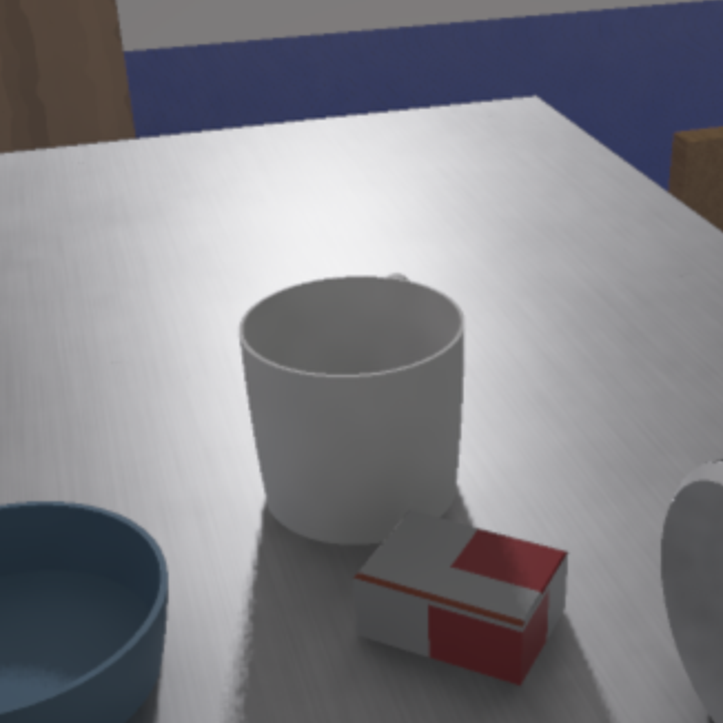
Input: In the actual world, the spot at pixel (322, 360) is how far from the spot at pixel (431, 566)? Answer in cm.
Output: 12.2
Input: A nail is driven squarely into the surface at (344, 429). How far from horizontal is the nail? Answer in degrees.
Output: 2
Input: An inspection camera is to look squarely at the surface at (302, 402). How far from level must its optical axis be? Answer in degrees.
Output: 1
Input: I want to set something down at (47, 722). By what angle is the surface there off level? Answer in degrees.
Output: 81
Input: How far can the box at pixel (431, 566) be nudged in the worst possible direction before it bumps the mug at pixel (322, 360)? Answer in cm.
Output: 1.5
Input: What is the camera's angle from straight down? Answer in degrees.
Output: 62
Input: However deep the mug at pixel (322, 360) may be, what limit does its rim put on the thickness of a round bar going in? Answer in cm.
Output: 7.6
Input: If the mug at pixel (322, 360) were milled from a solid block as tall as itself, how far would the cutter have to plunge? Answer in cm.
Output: 6.7
